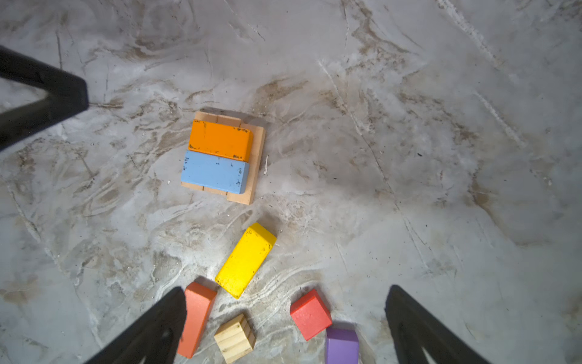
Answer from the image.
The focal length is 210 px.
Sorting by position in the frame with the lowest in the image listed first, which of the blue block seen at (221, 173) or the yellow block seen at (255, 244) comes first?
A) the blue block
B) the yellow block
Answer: B
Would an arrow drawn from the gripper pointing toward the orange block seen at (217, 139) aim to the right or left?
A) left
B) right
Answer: A
